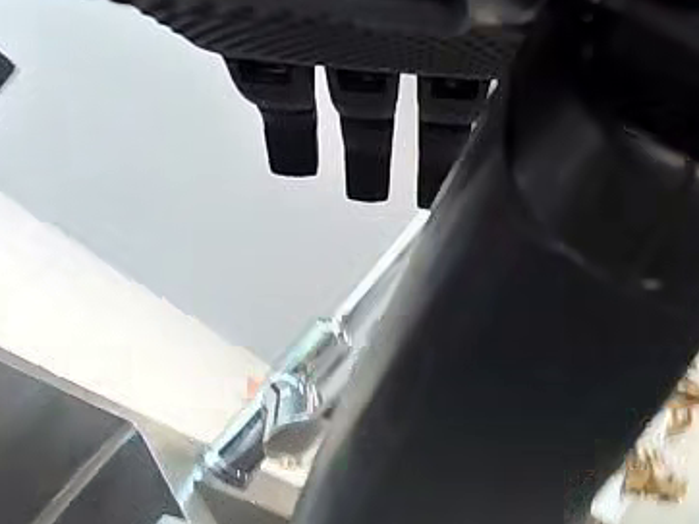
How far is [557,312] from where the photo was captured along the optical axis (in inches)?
2.15

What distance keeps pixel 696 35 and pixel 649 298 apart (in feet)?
0.079

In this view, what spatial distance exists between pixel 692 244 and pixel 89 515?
46.0 centimetres

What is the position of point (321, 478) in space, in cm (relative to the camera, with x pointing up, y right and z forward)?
(-3.1, -0.3, 8.9)

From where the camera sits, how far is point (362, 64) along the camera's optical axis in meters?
0.094

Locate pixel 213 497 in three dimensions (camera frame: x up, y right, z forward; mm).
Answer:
(-159, -89, 445)

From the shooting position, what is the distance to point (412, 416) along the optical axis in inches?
2.70

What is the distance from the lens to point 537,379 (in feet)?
0.195

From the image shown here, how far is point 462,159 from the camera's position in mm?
63

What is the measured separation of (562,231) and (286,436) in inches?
16.83

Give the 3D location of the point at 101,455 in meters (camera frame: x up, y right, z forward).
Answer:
(-0.126, -0.160, 0.446)

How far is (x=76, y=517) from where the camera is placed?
43.5cm

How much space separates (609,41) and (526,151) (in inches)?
0.48

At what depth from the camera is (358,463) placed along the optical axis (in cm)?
7.9

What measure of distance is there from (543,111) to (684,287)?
0.069ft

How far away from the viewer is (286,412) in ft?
1.535

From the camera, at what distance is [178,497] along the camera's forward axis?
421mm

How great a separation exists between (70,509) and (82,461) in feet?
0.097
